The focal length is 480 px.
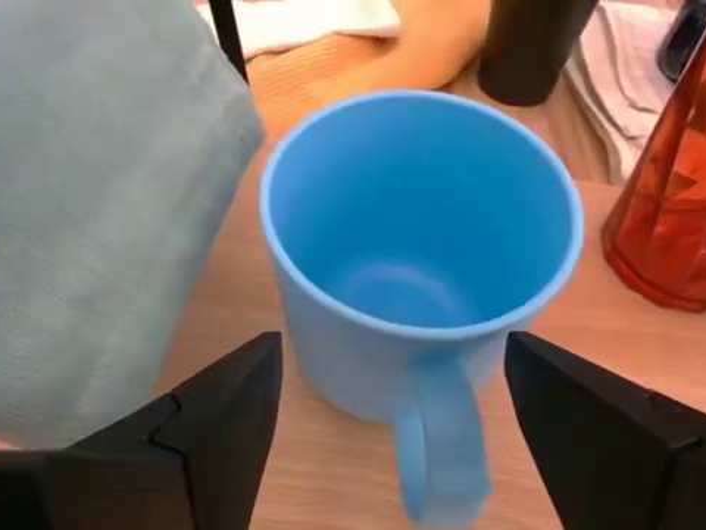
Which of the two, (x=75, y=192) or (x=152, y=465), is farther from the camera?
(x=75, y=192)

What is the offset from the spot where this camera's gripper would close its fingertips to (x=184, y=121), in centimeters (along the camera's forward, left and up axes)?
(1.3, 5.4, 5.6)

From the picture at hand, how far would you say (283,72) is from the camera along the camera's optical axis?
32.6 centimetres

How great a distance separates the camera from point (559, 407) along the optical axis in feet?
0.27

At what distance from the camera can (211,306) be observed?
0.702 ft

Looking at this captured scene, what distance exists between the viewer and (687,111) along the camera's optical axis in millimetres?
167

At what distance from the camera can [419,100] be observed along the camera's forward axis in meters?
0.14

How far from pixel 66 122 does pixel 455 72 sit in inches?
13.06

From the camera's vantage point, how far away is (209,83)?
0.430 feet

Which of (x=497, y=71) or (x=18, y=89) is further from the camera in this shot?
(x=497, y=71)

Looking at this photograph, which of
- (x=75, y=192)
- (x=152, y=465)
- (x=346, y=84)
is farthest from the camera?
(x=346, y=84)

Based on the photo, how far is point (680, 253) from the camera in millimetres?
190

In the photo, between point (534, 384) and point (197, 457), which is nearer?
point (197, 457)

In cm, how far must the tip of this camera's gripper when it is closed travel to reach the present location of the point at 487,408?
10.0

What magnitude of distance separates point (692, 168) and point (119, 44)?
18.7cm

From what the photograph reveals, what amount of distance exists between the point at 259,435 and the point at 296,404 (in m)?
0.11

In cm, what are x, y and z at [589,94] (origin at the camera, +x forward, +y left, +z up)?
(35.6, -17.8, 12.8)

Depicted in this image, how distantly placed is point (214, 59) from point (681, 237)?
0.18 m

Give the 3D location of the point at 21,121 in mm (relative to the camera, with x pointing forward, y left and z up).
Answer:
(86, 60, 26)

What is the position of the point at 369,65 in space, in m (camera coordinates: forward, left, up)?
(0.348, -0.013, 0.146)

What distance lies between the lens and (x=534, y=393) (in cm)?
9.3

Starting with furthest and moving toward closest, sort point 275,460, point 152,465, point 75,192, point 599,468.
1. point 275,460
2. point 75,192
3. point 599,468
4. point 152,465

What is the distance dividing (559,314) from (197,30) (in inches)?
7.26

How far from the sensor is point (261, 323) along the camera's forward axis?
21.0 cm

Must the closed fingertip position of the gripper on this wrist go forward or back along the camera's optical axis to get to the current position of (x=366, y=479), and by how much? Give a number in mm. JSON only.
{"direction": "forward", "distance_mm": 68}

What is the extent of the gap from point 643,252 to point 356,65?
0.23 m

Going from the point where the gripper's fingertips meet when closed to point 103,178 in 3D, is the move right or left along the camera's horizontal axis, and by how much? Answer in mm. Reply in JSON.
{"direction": "left", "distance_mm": 64}
